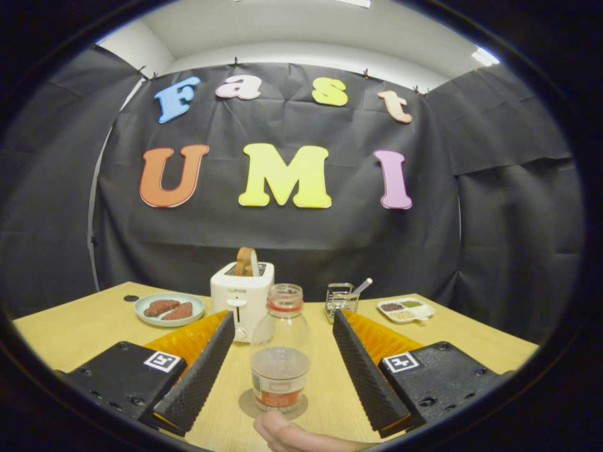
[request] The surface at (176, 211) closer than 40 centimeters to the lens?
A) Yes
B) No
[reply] B
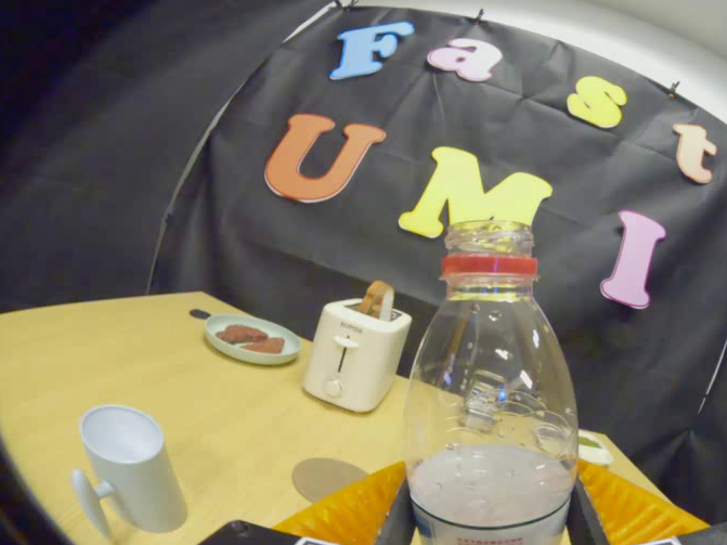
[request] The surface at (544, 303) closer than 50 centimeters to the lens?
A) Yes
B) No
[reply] B
